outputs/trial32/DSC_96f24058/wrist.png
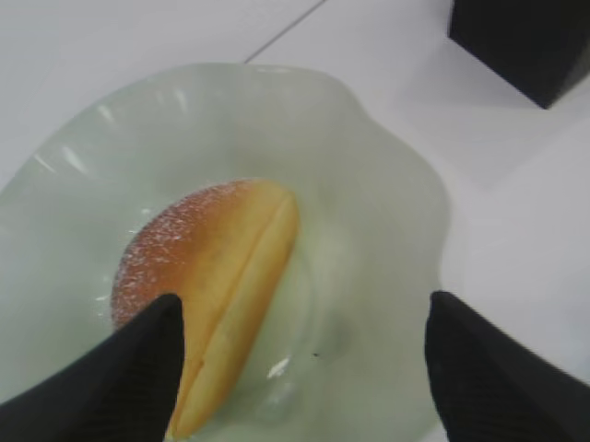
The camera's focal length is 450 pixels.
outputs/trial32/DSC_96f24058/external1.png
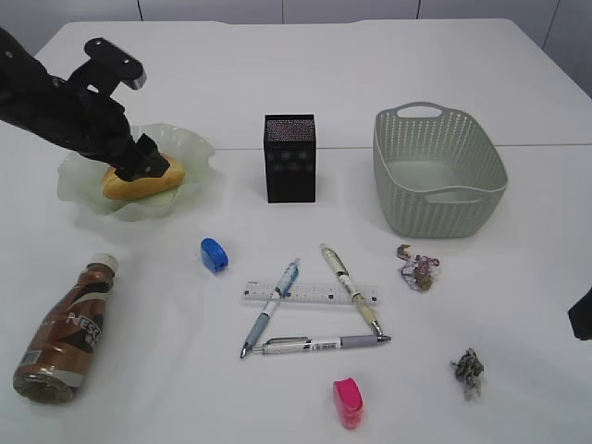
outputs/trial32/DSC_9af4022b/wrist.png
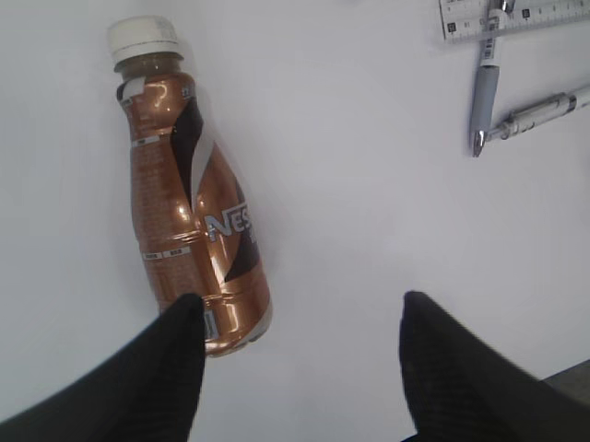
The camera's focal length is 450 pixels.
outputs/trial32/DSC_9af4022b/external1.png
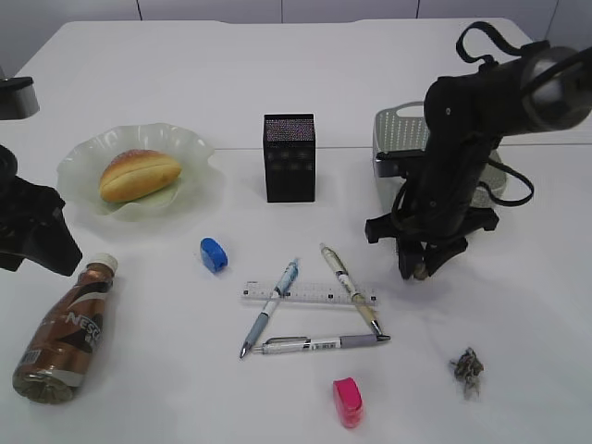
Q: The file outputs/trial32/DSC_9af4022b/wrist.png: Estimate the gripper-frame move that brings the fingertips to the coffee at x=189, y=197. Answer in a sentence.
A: Move the gripper 52 mm left, 1 mm up and 95 mm forward.
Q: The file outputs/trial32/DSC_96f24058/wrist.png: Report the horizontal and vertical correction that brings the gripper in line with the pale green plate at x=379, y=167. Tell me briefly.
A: Approximately 39 mm right and 9 mm up.
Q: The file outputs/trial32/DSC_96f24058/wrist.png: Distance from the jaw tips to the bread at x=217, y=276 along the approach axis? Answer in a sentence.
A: That'd be 66 mm.
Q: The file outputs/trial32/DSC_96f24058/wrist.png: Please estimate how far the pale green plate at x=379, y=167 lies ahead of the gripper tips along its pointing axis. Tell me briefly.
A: Estimated 118 mm.
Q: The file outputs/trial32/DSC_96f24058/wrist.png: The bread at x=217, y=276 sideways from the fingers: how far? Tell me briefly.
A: Should be 36 mm left.
